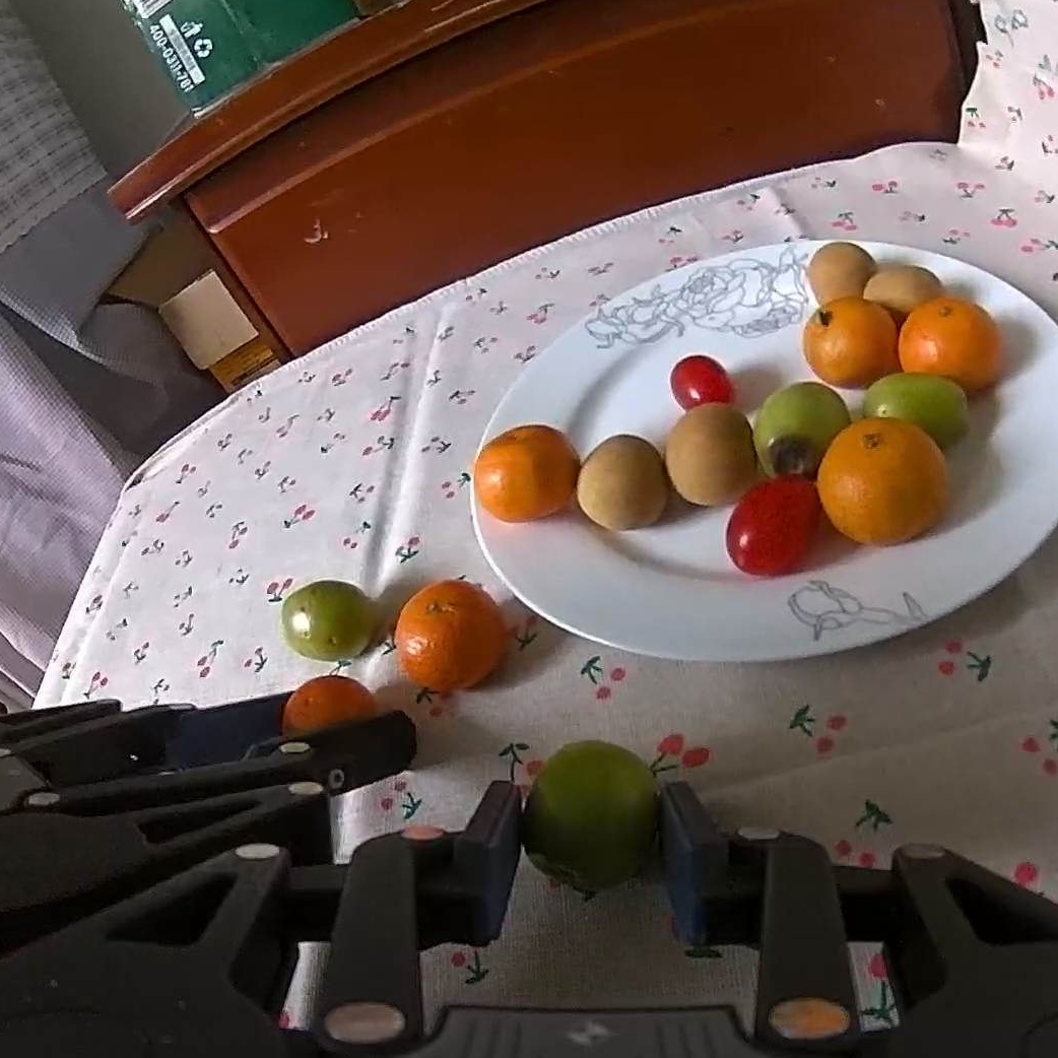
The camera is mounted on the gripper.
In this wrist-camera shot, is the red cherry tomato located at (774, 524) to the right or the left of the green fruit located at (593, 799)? right
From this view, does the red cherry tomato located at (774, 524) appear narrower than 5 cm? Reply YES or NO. YES
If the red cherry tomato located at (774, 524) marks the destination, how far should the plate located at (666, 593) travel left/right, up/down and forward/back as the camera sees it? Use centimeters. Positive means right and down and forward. 2.7, -1.7, -1.1
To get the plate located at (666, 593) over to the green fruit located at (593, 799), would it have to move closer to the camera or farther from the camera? closer
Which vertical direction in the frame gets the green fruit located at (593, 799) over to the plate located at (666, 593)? up
